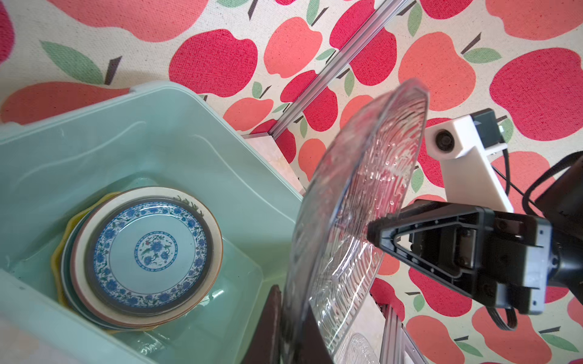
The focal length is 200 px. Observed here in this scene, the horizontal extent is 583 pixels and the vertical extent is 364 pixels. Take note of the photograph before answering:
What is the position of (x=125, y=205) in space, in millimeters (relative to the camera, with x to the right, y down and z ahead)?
(-224, 35, 282)

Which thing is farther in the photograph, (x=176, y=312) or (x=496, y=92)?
(x=496, y=92)

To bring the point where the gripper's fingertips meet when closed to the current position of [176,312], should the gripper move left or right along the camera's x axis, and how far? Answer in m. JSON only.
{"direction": "left", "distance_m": 0.141}

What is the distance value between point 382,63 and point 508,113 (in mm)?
314

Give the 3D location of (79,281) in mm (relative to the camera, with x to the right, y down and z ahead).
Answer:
(-218, 102, 213)

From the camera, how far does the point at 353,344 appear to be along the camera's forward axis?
52.2cm

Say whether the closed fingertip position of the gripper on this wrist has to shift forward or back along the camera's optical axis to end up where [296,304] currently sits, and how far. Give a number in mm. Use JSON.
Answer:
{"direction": "back", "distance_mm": 23}

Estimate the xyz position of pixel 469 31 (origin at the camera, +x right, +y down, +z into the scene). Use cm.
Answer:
(42.9, -32.2, 47.5)

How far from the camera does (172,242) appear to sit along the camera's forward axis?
1.021 ft

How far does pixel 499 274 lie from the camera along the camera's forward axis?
0.15 m

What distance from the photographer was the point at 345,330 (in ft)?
0.53

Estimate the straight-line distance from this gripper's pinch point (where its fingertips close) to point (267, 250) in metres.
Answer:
0.34

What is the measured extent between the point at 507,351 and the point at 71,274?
1014mm

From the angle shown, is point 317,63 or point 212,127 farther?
point 317,63

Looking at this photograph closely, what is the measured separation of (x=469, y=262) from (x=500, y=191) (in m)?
0.06

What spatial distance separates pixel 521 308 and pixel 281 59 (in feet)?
1.70

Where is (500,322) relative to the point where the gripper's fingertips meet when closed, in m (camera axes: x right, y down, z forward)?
(0.153, 0.045, 0.050)

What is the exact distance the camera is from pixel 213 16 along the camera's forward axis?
0.30 m

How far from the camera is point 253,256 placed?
1.431 feet

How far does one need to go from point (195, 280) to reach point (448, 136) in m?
0.35

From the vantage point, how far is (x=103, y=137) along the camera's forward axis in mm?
219

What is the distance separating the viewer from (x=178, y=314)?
0.851 ft

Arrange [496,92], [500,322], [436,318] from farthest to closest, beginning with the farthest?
[436,318], [496,92], [500,322]

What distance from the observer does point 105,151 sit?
0.24 m

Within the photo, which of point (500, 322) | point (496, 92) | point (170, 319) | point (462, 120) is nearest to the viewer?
point (500, 322)

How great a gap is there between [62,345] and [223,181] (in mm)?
252

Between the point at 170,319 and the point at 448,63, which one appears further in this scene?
the point at 448,63
